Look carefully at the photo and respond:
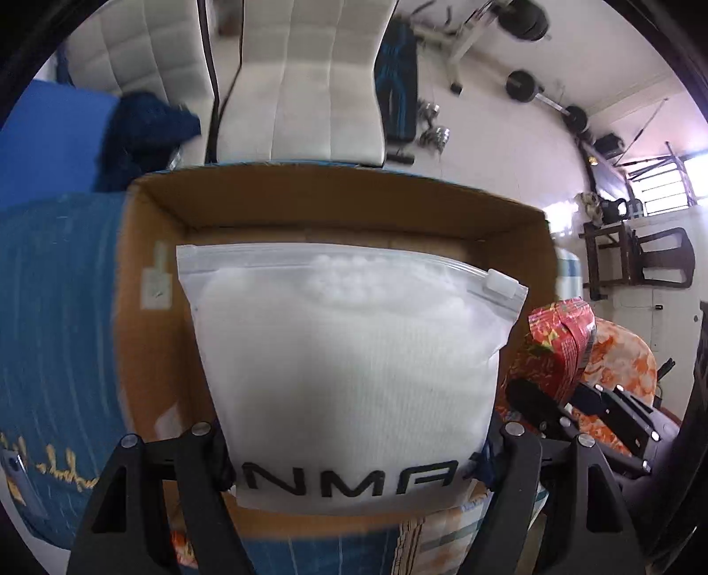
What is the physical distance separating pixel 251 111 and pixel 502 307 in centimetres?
67.5

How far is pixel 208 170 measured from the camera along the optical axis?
5.38 inches

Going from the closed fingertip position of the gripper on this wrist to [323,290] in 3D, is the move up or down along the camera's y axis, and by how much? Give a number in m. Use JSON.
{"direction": "up", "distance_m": 0.036}

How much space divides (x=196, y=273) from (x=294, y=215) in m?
0.16

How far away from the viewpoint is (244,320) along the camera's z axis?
0.219 ft

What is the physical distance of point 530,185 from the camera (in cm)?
137.8

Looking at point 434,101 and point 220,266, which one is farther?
point 434,101

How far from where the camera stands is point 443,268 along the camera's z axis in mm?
76

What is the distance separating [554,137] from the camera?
1546mm

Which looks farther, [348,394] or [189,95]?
[189,95]

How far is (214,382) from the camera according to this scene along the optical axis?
65 mm

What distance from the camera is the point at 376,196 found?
0.612 feet

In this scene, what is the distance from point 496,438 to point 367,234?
21.0cm

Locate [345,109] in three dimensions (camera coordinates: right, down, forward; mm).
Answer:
(-28, -455, 553)

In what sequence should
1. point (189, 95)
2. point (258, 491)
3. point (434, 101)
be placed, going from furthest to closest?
point (434, 101)
point (189, 95)
point (258, 491)

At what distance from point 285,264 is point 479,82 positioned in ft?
7.19

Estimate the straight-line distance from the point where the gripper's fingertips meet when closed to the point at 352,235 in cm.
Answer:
14.9

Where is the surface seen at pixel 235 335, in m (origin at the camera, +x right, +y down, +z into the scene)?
(-0.032, 0.010, 0.066)

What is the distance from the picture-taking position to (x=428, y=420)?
6.8cm

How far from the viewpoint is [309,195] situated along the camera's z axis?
0.18 m

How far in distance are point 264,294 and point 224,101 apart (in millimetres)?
731

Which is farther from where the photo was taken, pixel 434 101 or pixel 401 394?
pixel 434 101

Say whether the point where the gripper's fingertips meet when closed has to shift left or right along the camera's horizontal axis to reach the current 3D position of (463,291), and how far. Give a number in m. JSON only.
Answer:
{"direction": "right", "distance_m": 0.031}

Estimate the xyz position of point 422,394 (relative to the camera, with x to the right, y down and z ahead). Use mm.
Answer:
(17, 26, 68)

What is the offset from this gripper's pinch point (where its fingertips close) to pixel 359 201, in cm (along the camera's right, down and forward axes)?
(0.2, -10.6, 6.5)

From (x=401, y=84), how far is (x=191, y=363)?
140.1 centimetres

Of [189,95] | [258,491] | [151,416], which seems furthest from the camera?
[189,95]
